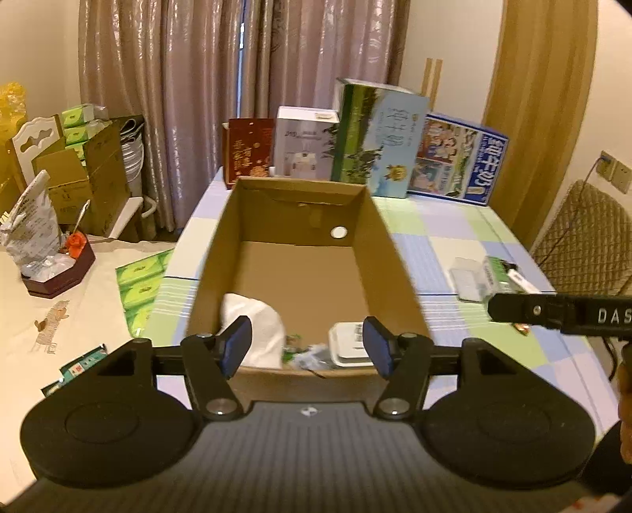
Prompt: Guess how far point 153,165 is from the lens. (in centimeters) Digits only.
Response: 147.6

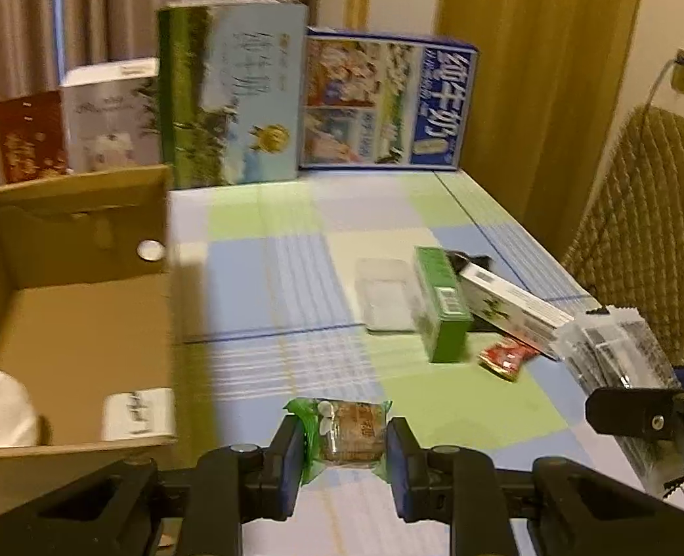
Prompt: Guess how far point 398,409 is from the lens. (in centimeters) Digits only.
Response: 40.1

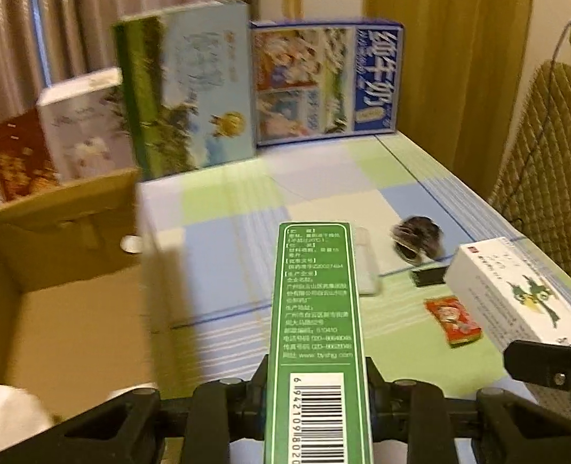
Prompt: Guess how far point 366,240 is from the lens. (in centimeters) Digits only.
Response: 50.2

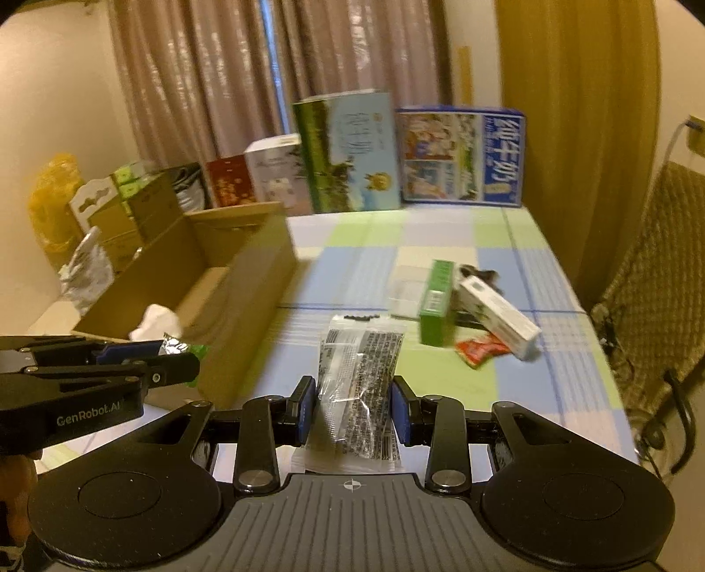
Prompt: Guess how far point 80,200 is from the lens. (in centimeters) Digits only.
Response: 111.1

